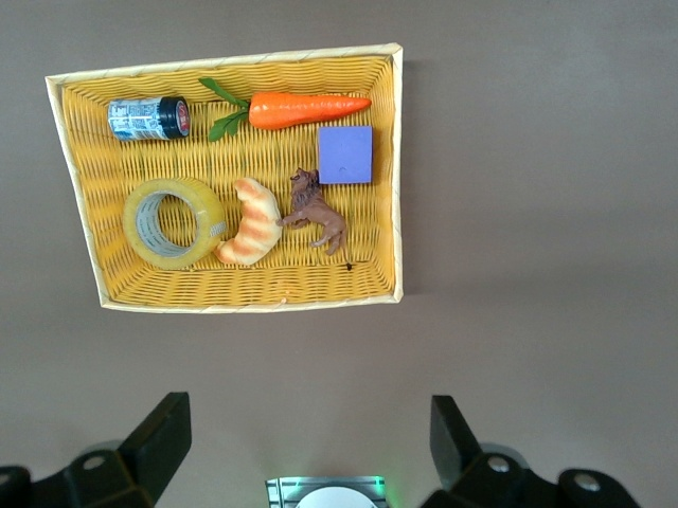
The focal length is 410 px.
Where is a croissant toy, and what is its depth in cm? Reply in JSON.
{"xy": [260, 233], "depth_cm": 51.3}
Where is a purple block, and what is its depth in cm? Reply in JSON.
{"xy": [344, 145], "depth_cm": 45.9}
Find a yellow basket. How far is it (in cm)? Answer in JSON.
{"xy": [295, 277], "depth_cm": 54.4}
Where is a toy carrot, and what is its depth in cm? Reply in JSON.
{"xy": [271, 110], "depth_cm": 47.3}
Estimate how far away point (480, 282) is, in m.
0.562
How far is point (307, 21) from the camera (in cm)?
48.1
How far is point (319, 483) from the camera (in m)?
0.672
